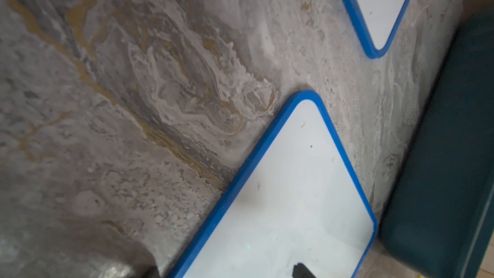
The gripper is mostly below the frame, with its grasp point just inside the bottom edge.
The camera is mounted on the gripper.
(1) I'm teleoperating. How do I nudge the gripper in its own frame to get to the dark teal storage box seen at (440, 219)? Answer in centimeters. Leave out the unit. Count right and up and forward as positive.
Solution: (22.4, -4.9, 9.1)
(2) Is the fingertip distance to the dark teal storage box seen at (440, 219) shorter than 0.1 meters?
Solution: No
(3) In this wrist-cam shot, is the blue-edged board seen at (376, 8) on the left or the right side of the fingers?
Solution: right
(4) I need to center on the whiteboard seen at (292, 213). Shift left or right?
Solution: right
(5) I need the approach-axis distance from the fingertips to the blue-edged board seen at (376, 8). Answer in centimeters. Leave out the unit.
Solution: 11.5
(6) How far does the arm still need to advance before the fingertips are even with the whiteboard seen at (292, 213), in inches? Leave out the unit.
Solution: 1.9
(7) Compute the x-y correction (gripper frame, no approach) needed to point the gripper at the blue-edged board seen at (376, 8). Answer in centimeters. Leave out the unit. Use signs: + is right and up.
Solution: (11.3, 12.1)
